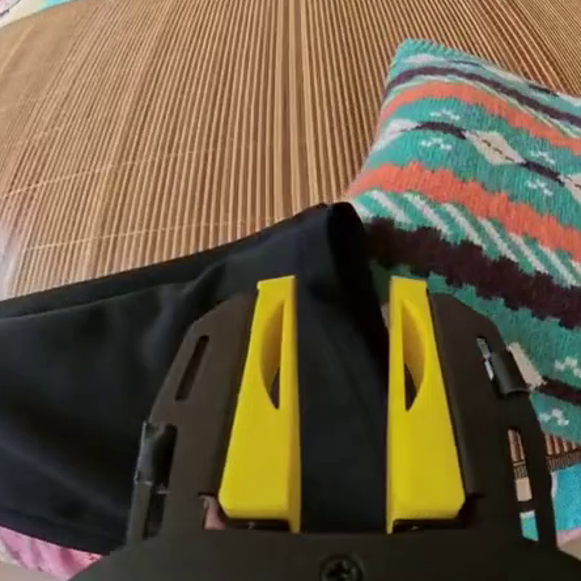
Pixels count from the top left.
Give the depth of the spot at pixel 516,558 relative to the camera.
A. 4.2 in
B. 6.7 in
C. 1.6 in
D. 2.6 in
C

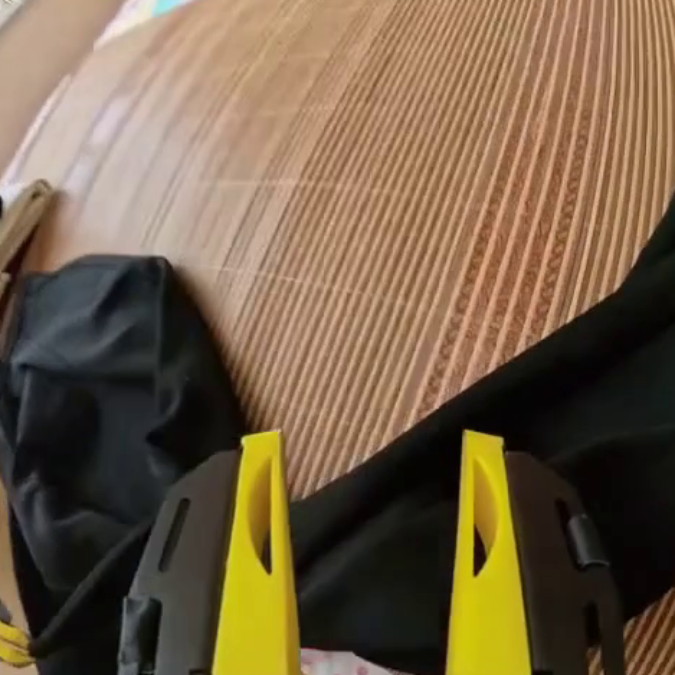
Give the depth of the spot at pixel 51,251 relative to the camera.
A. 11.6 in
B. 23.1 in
B

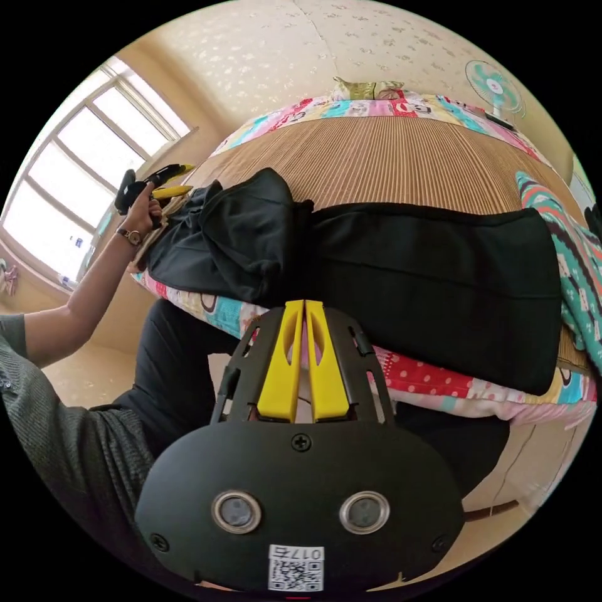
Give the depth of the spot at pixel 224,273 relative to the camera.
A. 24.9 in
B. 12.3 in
B

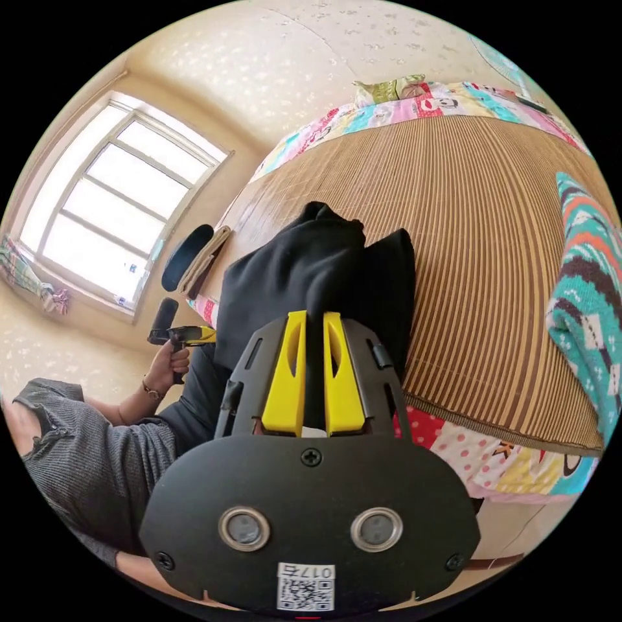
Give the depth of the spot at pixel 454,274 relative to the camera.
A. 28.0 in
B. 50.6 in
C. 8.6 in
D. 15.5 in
C

